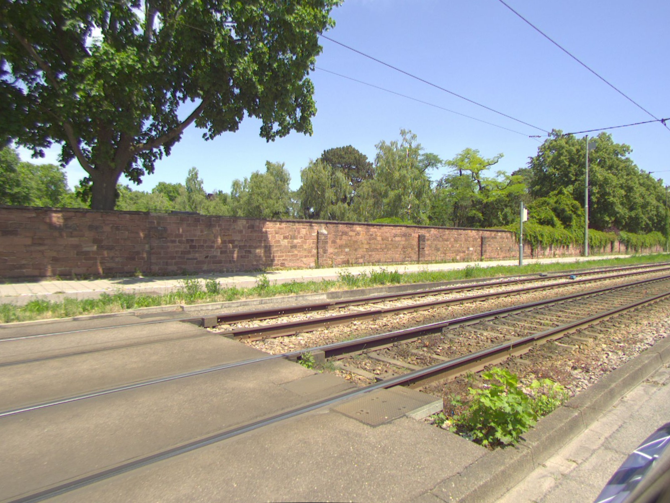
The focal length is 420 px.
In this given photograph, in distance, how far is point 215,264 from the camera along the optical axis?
15.0 metres

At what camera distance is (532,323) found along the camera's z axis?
324 inches

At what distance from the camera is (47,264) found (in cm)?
1138

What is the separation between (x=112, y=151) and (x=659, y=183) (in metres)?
96.4

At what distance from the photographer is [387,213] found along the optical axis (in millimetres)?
48640

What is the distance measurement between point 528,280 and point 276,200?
5955cm

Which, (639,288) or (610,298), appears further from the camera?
(639,288)

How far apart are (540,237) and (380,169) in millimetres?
19059

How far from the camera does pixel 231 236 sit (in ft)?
50.4

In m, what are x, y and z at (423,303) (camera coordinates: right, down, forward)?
(2.00, 1.14, 9.64)

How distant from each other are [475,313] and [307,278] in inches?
244

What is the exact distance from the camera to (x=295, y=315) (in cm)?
890

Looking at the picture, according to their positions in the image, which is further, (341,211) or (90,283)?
(341,211)

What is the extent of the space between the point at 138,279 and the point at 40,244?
2.74 metres

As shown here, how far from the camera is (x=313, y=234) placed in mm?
18059

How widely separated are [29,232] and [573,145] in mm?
61508

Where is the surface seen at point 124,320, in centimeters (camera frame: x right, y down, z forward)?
(-360, 114, 695)

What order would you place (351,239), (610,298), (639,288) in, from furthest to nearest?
(351,239) > (639,288) > (610,298)

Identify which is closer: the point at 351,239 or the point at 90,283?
the point at 90,283

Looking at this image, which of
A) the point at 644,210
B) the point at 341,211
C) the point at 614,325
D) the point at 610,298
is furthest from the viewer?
the point at 644,210

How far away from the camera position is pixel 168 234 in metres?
13.7

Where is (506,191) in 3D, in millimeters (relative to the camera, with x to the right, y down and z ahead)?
(21126, -7079, 52450)

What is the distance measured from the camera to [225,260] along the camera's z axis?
15155mm
